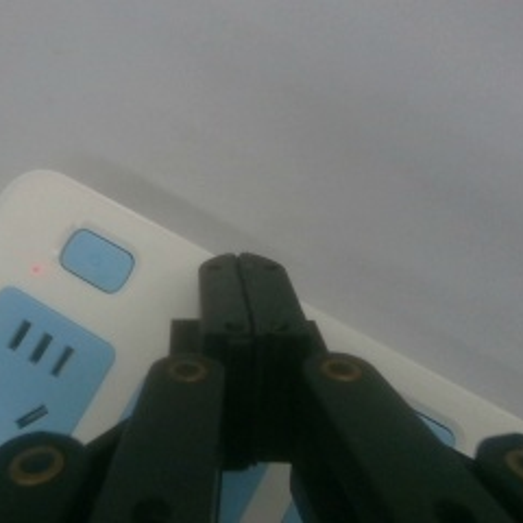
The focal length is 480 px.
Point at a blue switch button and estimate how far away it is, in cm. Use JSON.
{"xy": [96, 260], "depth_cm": 11.8}
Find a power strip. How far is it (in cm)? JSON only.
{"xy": [11, 327], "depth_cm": 11.5}
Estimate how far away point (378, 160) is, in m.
0.15
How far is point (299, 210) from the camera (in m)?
0.15
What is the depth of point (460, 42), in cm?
15.8
